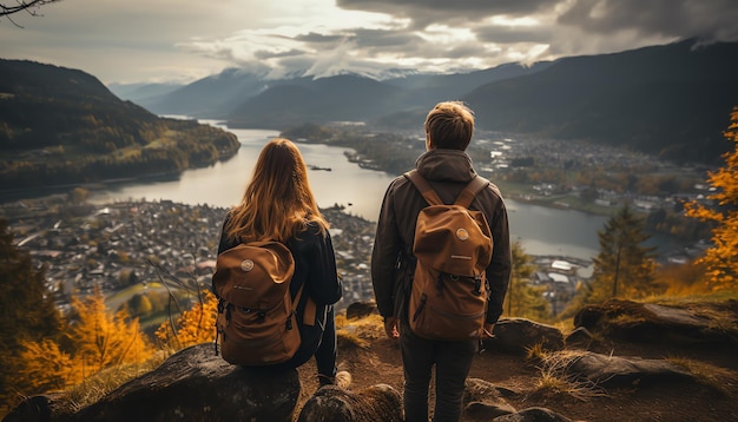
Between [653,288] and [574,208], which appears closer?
[653,288]

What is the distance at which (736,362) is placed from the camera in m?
4.15

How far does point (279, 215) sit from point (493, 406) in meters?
2.36

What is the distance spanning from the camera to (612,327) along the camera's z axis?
16.0 feet

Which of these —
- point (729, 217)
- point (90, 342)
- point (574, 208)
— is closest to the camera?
point (729, 217)

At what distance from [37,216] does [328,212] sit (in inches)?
1974

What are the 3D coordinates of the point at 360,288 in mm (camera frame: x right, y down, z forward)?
(-768, 6707, 33062)

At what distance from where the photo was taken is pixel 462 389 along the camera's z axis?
2275 millimetres

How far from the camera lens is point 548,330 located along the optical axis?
485 cm

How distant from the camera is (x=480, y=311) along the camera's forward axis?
79.7 inches

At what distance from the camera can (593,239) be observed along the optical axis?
159 feet

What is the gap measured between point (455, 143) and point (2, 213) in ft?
284

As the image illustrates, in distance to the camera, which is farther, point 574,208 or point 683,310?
point 574,208

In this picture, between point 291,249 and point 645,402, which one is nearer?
point 291,249

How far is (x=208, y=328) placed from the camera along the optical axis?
35.7 feet

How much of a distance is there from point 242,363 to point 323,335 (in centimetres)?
70

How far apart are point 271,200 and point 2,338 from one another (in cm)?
1477

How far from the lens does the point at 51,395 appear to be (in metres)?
3.65

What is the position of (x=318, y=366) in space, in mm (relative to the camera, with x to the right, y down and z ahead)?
(-392, 1214, 2980)

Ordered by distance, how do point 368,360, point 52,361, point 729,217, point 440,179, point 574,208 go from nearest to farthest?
1. point 440,179
2. point 368,360
3. point 729,217
4. point 52,361
5. point 574,208

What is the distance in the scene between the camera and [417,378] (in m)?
2.32

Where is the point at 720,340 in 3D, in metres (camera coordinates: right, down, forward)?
(4.11, 1.51, 4.45)

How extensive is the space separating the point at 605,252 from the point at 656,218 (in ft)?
154
